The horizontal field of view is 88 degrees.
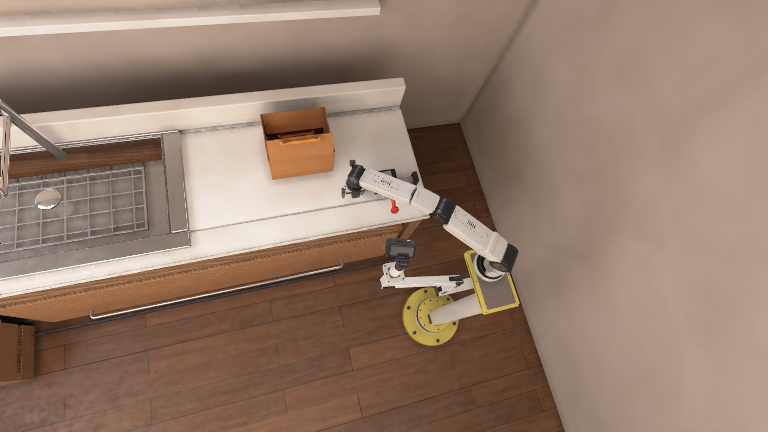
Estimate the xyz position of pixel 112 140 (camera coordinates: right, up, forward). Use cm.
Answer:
(-115.2, 32.0, 168.2)

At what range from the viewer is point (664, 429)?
1728 millimetres

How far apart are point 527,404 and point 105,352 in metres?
2.488

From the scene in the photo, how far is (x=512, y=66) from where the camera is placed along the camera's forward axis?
232.7 centimetres

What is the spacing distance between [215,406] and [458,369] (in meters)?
1.429

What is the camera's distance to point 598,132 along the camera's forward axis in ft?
5.890

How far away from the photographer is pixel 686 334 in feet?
5.081

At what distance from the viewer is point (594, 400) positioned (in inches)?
84.22

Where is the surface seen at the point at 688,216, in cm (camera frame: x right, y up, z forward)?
(112.0, -0.2, 145.9)

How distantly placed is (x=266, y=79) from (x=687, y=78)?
1.859 metres

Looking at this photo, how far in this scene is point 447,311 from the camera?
6.846 feet

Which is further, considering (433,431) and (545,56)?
(433,431)

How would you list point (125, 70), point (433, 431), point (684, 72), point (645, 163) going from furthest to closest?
point (433, 431), point (125, 70), point (645, 163), point (684, 72)

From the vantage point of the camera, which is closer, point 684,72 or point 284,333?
point 684,72

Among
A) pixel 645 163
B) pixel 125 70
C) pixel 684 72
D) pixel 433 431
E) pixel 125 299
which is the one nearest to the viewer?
pixel 684 72

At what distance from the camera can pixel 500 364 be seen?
2.528 metres

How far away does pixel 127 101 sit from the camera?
6.662ft

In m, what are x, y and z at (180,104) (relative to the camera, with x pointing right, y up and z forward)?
(-0.835, 0.457, 1.626)

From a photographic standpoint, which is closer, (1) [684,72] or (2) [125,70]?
(1) [684,72]

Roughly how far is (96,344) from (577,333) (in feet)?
8.730

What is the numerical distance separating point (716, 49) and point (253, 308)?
2432mm

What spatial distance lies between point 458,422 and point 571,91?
1947 millimetres

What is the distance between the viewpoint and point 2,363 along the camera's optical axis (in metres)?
1.894
